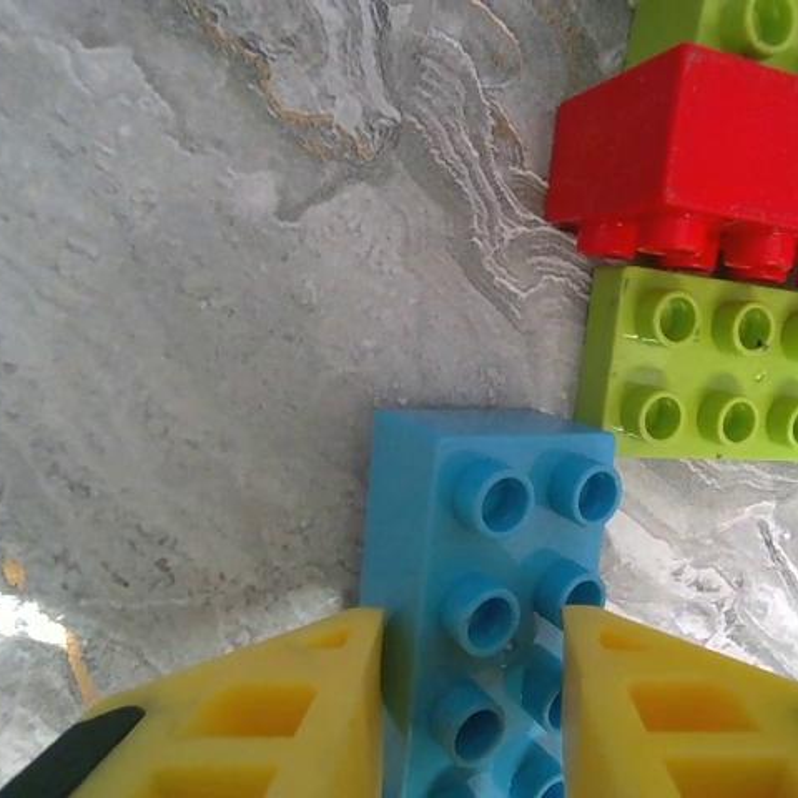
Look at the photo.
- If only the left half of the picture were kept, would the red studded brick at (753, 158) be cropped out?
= yes
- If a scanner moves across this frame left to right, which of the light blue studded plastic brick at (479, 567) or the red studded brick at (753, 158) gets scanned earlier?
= the light blue studded plastic brick
